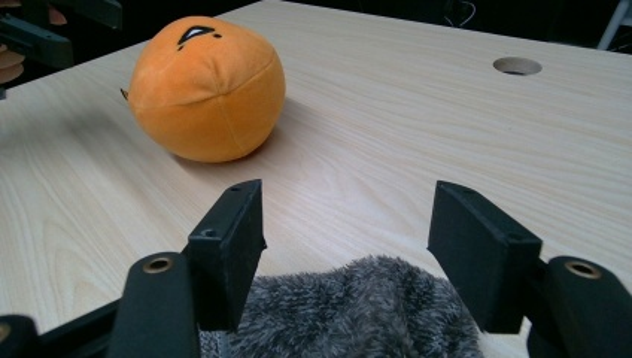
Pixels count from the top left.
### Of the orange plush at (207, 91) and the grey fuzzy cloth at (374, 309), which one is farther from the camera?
orange plush

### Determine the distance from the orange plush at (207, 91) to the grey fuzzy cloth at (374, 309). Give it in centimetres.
17

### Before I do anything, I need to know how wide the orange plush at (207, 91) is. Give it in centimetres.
11

